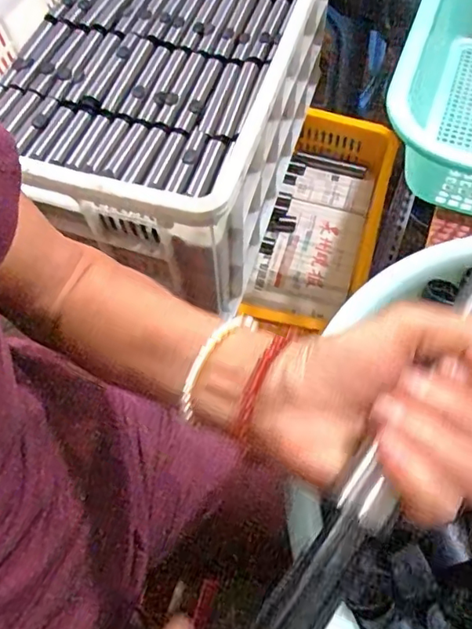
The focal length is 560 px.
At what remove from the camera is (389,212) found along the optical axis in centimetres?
114.7

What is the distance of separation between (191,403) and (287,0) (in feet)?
2.319

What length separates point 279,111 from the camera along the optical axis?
738mm

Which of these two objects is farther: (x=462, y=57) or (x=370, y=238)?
(x=370, y=238)

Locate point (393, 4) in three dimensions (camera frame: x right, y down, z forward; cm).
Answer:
(27.5, -54.0, 90.9)

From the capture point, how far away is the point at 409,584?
285 millimetres

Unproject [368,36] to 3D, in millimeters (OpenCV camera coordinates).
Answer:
(257, -539, 1018)

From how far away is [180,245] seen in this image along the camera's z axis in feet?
2.055

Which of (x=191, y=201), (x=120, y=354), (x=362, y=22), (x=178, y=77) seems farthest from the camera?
(x=362, y=22)

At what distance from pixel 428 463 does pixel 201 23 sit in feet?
2.406

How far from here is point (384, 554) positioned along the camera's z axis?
0.935 feet

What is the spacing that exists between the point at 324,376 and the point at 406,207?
98.1 centimetres

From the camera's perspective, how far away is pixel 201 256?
0.627 meters

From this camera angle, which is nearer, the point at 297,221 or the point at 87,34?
the point at 87,34

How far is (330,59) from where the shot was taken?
1167 millimetres

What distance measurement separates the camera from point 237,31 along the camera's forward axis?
750mm

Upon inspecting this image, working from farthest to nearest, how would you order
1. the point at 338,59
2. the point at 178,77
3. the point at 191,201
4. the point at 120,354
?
1. the point at 338,59
2. the point at 178,77
3. the point at 191,201
4. the point at 120,354

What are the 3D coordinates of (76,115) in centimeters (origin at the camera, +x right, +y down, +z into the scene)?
(-20.9, -26.0, 69.8)

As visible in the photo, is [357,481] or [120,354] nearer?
[357,481]

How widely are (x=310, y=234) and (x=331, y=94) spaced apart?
49.3 centimetres

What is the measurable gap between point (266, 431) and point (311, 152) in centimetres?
88.3

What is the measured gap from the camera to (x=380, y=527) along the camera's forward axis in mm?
210
